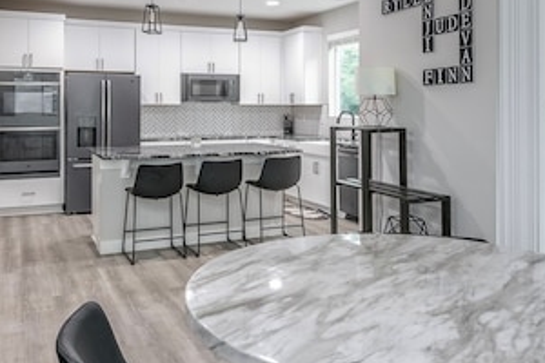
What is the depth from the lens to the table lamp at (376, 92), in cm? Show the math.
Edge pixels: (376, 66), (376, 125)
Real size across the view ~ 38.1 cm
Apparent size = 125 - 66 = 59 px
Focal length ~ 560 px
Depth = focal length * real size / apparent size = 560 * 38.1 / 59 = 361.6 cm
